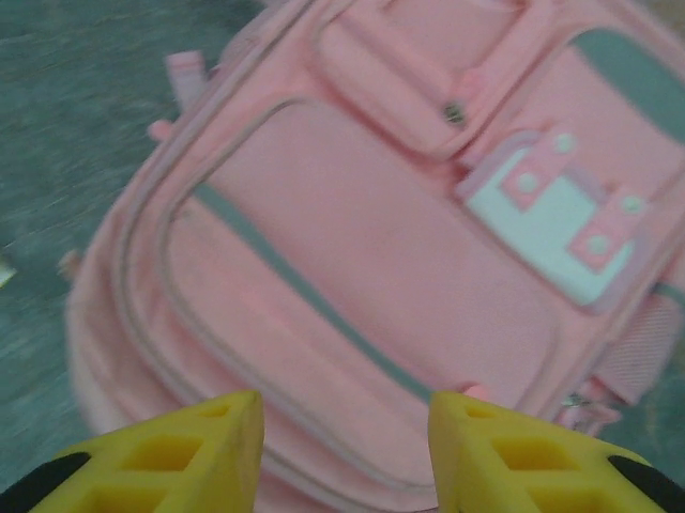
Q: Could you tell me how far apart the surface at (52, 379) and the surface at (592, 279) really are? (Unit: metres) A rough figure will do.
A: about 0.34 metres
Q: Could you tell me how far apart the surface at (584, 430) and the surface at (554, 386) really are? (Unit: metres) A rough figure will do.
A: about 0.07 metres
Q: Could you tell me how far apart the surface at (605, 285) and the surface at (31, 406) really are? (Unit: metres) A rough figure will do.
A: about 0.36 metres
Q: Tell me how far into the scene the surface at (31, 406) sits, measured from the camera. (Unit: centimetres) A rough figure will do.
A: about 25 centimetres
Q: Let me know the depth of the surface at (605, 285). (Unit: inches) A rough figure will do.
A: about 10 inches
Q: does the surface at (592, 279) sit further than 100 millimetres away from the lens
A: yes
